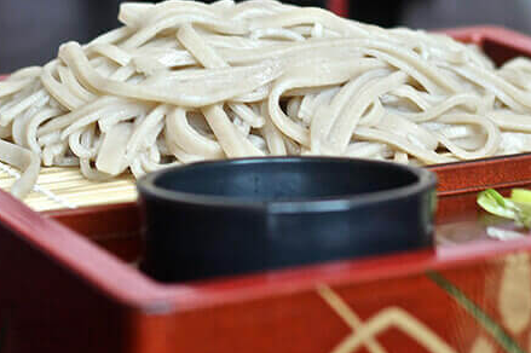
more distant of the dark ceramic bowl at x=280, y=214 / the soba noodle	The soba noodle
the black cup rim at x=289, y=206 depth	0.500 metres
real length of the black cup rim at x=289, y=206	0.068 metres
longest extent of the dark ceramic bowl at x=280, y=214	0.067 metres
